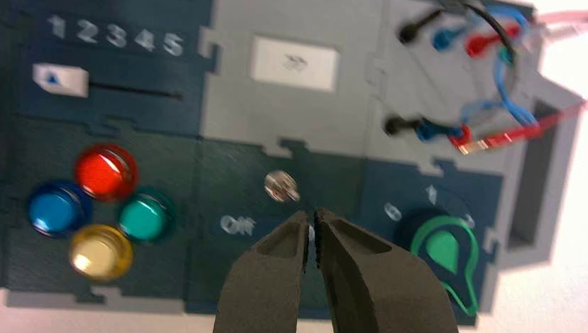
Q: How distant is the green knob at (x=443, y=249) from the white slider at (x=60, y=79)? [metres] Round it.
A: ~0.23 m
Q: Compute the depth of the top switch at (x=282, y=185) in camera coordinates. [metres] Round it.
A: Somewhere near 0.18 m.
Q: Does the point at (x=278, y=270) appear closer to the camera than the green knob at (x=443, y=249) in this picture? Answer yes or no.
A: Yes
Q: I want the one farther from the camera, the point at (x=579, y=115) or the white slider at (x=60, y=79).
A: The more distant is the point at (x=579, y=115).
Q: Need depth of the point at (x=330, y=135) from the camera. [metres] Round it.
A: Roughly 0.18 m from the viewpoint.
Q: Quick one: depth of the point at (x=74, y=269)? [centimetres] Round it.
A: Its depth is about 17 cm.
